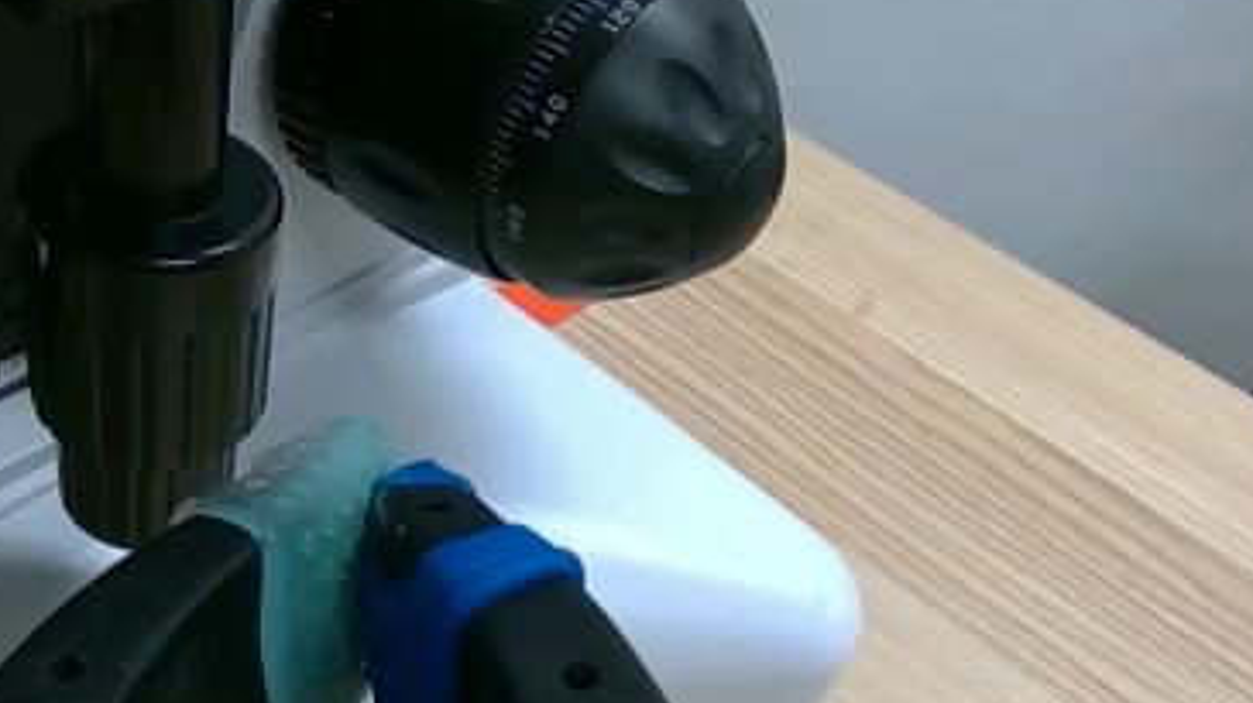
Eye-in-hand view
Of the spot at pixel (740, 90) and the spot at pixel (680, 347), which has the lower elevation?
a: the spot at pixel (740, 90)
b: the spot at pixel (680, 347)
b
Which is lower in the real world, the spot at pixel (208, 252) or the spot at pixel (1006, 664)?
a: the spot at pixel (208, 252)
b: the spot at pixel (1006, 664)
b
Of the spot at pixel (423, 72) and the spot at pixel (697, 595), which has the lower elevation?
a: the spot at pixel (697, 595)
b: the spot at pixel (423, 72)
a
